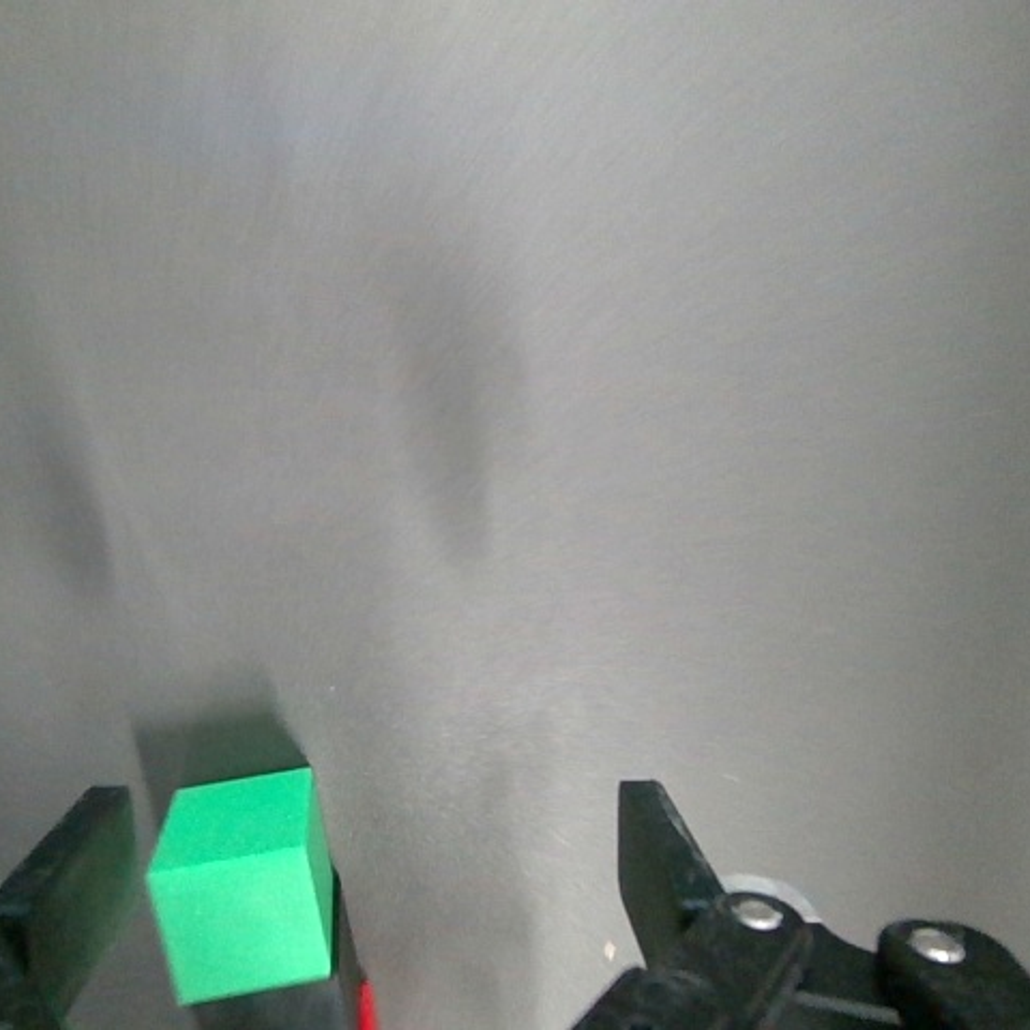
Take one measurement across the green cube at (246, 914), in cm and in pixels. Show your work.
Physical span ~ 4.9 cm
Opposite edges: (222, 783), (261, 990)
Span in pixels = sqrt((261 - 222)**2 + (990 - 783)**2) = 211 px
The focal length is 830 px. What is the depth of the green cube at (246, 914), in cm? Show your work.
Distance from the camera = focal length * physical span / span in pixels = 830 * 4.9 / 211 = 19.3 cm
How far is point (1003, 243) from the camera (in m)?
0.205
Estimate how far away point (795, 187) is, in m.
0.197
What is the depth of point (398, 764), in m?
0.223
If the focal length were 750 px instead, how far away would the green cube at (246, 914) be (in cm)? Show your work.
Distance from the camera = focal length * physical span / span in pixels = 750 * 4.9 / 211 = 17.4 cm
